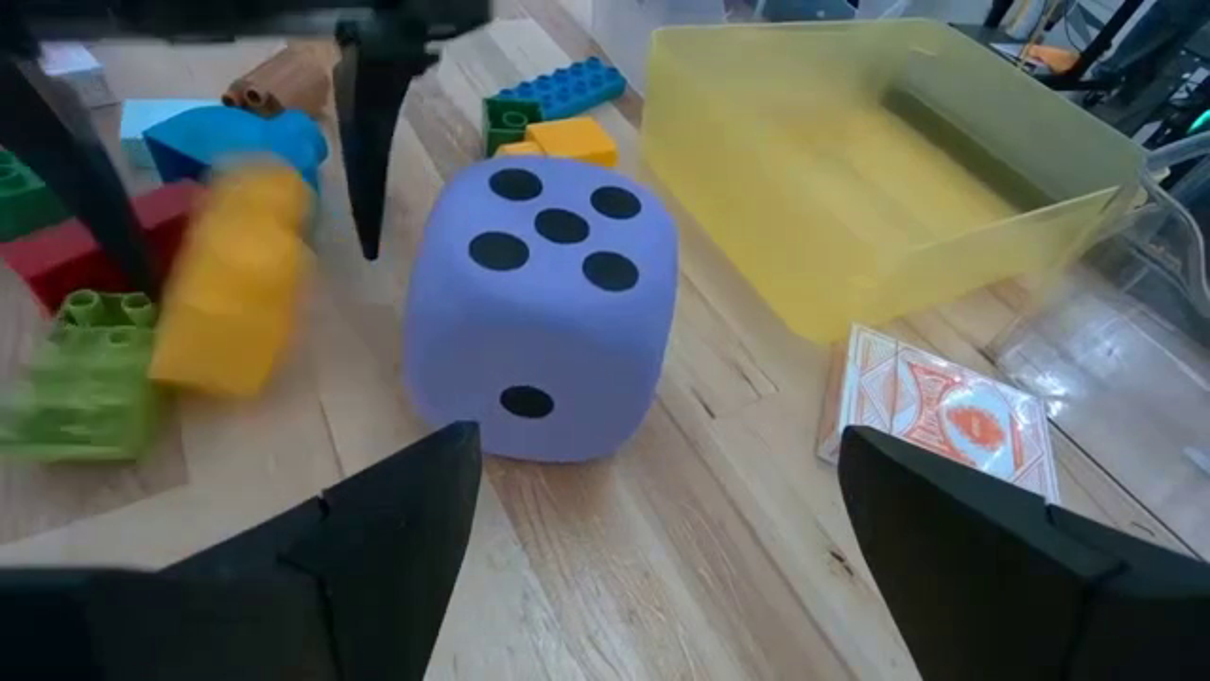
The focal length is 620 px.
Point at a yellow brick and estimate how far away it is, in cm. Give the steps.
Pixel: (573, 139)
Edge pixels: (526, 128), (615, 145)
Size in the image = √((615 − 526)² + (145 − 128)²) = 91 px
True size ≈ 4.5 cm
Distance from the camera = focal length × true size / size in the image = 620 × 4.5 / 91 = 30.7 cm
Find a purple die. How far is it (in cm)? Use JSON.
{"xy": [543, 273], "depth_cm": 17.4}
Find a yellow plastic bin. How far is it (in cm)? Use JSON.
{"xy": [889, 173], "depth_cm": 41.1}
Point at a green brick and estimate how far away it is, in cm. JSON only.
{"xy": [31, 209], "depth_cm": 23.7}
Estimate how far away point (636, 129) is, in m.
0.384
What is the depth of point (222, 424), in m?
0.209
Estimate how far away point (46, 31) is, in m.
0.178
